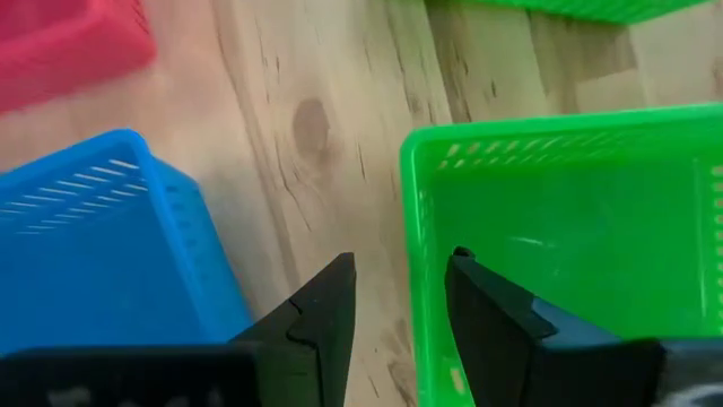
How far is the blue basket near <103, 239> beyond where the jaws currently end, along the gripper axis? Give it in cm. Return JSON.
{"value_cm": 6.3}
Give the lateral move that would center the gripper on the blue basket near <103, 239>. Give it in cm. Return JSON. Count left as positive.
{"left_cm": 14.0}
